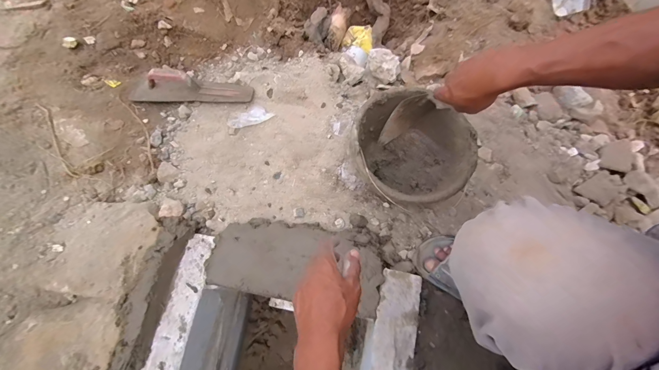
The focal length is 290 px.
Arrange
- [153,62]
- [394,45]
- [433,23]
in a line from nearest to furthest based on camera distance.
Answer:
[153,62]
[433,23]
[394,45]

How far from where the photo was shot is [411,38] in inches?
39.88

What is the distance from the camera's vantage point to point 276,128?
0.72 meters

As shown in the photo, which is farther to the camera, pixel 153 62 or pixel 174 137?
pixel 153 62

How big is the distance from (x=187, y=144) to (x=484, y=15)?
940mm

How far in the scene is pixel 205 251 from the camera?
60.1cm

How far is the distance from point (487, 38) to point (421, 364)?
905mm

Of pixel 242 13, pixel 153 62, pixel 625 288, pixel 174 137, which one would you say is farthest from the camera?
pixel 242 13

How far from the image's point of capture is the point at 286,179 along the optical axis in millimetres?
677

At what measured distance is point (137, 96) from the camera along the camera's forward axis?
721mm

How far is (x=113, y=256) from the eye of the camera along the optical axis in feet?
1.91

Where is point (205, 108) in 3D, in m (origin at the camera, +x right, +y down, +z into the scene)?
(-0.317, -0.195, 0.741)

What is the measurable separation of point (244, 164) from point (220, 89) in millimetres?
219

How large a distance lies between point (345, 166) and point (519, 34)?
705 millimetres

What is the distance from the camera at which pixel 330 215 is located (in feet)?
2.13

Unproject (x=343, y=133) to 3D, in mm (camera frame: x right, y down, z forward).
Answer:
(34, -128, 728)

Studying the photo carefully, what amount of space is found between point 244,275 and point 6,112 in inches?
26.81

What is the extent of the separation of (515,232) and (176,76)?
771 mm

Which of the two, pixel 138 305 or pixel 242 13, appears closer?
pixel 138 305

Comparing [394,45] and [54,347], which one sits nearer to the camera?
[54,347]

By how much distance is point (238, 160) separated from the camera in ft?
2.26

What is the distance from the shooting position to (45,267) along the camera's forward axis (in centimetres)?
56.7

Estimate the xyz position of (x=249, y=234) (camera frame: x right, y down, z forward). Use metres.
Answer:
(-0.167, 0.104, 0.609)
